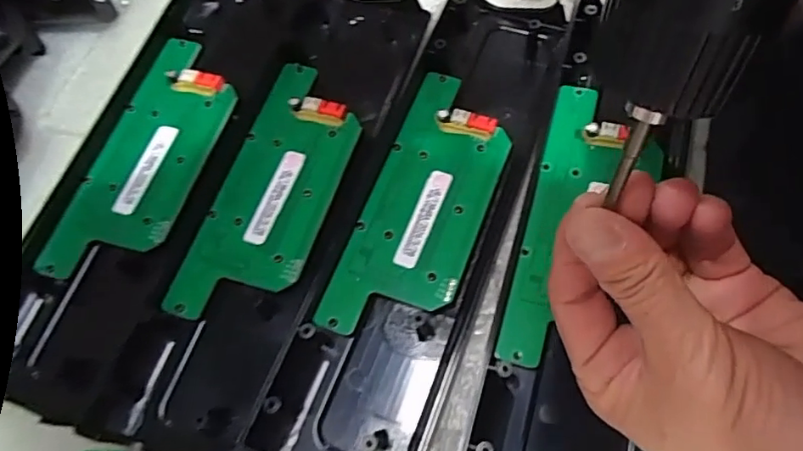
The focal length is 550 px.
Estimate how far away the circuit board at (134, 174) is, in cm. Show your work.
Edge pixels: (198, 43), (59, 279)
Real size ≈ 13.7 cm
Apparent size = sqrt((198 - 59)^2 + (279 - 43)^2) = 274 px
Depth = focal length * real size / apparent size = 550 * 13.7 / 274 = 27.5 cm
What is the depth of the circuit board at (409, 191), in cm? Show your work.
Edge pixels: (459, 78), (341, 336)
Real size ≈ 13.2 cm
Apparent size = sqrt((459 - 341)^2 + (336 - 78)^2) = 284 px
Depth = focal length * real size / apparent size = 550 * 13.2 / 284 = 25.6 cm
